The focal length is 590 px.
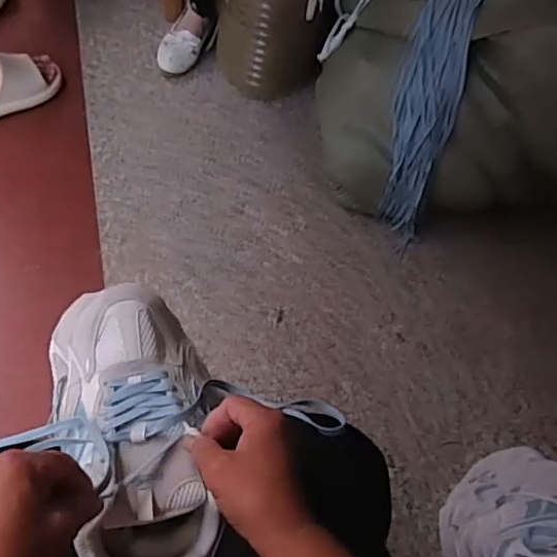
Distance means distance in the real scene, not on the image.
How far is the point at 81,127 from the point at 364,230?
59.8 centimetres

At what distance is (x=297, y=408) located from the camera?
1.604 ft

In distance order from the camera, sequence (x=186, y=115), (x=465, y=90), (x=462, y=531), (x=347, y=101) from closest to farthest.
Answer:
(x=462, y=531), (x=465, y=90), (x=347, y=101), (x=186, y=115)

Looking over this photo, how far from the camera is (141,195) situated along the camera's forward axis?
112.2 cm

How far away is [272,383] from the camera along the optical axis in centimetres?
94.7

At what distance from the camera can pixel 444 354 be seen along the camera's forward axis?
3.357 feet

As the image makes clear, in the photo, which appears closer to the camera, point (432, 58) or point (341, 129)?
point (432, 58)

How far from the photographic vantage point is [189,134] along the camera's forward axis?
121.3 centimetres

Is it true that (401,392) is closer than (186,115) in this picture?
Yes

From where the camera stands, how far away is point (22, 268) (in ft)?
3.235

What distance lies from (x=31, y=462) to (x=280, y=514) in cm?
15.2

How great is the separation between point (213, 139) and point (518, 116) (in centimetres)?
56.2

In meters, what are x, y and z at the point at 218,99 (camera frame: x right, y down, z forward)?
(-0.130, -0.377, 1.273)

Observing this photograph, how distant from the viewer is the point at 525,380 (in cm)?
101.2

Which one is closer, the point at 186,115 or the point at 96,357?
the point at 96,357

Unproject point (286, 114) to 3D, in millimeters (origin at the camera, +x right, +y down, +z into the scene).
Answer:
(14, -339, 1262)

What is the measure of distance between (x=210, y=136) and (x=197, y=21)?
0.285 metres

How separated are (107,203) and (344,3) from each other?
0.608 m

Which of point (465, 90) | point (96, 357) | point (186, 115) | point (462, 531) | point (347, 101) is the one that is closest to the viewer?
point (96, 357)

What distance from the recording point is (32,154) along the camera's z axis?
1.121 metres

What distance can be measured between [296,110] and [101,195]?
44.5cm

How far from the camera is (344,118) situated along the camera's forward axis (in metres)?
1.107

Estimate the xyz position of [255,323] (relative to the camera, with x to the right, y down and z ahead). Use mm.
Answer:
(-40, 79, 1003)
